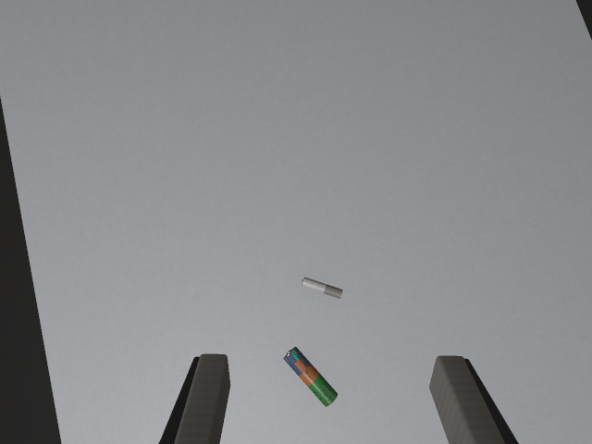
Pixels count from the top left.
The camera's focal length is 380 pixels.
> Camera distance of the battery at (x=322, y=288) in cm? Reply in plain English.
The battery at (x=322, y=288) sits about 41.4 centimetres away.
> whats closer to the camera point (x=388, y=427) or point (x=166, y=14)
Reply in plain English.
Point (x=388, y=427), by the look of it.
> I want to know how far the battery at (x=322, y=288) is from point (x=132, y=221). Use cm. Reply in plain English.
roughly 23.0 centimetres
